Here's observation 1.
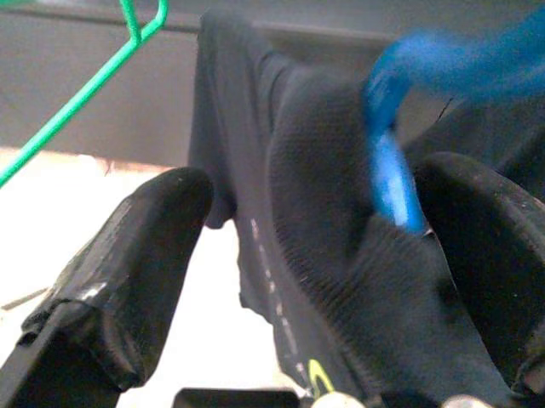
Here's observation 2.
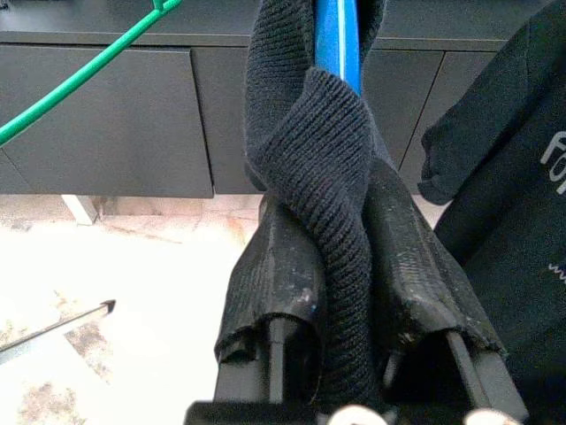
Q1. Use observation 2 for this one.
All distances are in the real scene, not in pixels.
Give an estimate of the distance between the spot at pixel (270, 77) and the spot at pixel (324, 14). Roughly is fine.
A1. Roughly 2 centimetres in a straight line.

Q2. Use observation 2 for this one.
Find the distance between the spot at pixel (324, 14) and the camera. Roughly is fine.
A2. The spot at pixel (324, 14) sits about 9 centimetres away.

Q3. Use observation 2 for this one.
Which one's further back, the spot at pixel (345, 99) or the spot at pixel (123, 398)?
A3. The spot at pixel (123, 398).

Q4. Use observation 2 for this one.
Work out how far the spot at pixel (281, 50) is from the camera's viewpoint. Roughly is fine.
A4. Estimated at 9 centimetres.

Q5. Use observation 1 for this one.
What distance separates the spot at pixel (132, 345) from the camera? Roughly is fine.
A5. I'd say 6 centimetres.

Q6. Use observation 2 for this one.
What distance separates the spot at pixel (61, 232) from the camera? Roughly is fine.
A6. It's about 101 centimetres away.

